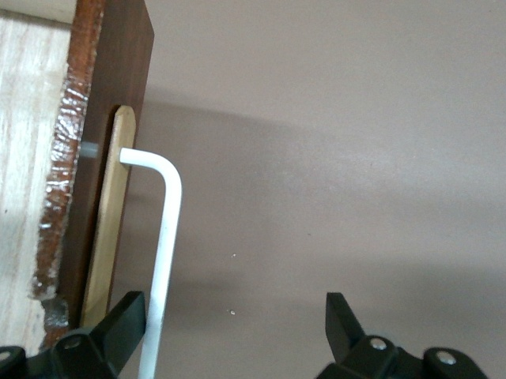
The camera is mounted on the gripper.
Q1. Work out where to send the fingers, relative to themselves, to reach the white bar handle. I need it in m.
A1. left by 0.045 m; up by 0.080 m; back by 0.020 m

